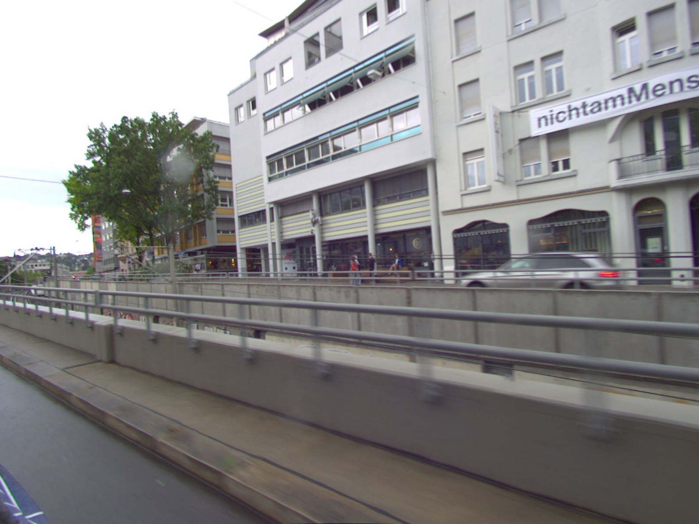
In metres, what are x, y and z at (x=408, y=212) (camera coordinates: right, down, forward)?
(3.48, -2.83, 25.85)

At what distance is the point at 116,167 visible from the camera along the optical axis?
4663cm

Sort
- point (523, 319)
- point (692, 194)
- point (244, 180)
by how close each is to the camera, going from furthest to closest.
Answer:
point (244, 180), point (692, 194), point (523, 319)

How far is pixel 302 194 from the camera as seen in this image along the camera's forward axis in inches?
1219

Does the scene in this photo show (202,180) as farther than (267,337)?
Yes

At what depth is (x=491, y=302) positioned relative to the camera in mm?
10964

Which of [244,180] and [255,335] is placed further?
[244,180]

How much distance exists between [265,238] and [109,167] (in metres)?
21.0

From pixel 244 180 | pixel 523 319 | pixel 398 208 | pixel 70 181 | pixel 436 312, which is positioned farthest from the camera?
pixel 70 181

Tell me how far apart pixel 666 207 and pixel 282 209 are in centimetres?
2461

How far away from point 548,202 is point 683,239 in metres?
5.23

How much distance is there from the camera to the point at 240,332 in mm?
18290

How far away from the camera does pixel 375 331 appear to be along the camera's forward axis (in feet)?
44.2

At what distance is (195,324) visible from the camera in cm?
2113

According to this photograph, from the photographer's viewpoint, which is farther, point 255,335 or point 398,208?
point 398,208

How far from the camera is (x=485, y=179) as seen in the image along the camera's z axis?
72.9ft

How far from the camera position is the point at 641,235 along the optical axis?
18129mm

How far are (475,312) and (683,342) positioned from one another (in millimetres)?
4251

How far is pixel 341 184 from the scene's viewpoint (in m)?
28.2

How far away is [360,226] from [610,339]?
20227 mm

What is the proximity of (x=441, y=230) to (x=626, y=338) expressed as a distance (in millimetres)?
16775

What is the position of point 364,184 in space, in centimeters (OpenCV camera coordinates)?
(95, -479, 2747)

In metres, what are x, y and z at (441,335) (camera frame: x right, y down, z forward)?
(2.51, 1.95, 11.92)
